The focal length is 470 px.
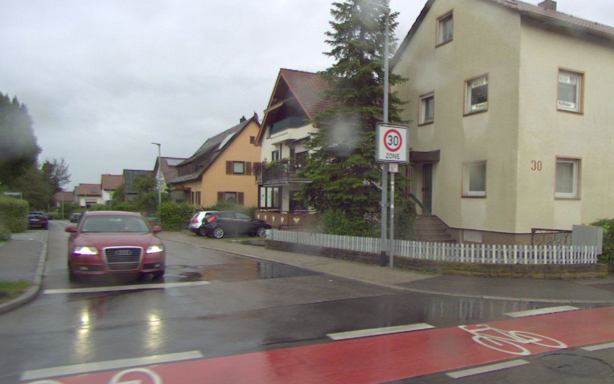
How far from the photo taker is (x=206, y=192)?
134 feet

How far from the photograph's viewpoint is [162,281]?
9439mm

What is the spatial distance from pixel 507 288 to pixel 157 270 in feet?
22.9

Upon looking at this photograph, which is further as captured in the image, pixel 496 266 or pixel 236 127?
pixel 236 127

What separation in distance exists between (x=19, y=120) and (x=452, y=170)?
1980 inches

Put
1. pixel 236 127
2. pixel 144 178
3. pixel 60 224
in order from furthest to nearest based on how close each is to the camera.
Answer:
pixel 144 178 > pixel 236 127 > pixel 60 224

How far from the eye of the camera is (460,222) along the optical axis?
16272mm

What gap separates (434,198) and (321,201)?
177 inches

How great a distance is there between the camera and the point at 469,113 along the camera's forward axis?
15.9 meters

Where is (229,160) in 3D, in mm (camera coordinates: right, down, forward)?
(-6676, -2582, 41695)

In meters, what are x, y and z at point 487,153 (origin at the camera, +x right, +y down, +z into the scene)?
(6.01, -1.23, 15.01)

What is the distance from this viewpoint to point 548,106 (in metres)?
14.6

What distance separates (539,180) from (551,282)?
6.20m

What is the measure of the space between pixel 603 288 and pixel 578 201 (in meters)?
8.21

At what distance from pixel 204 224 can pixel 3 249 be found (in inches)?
444

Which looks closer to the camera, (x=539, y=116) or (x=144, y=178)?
(x=539, y=116)

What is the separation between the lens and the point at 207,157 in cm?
4114

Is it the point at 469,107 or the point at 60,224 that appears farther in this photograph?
the point at 469,107

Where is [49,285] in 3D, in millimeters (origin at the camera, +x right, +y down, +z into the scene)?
(-4480, 1586, 8647)

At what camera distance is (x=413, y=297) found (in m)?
10.6

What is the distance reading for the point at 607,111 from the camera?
1565cm

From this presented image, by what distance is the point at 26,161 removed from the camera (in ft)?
187

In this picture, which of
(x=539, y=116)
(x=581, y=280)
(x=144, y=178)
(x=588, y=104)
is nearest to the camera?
(x=581, y=280)
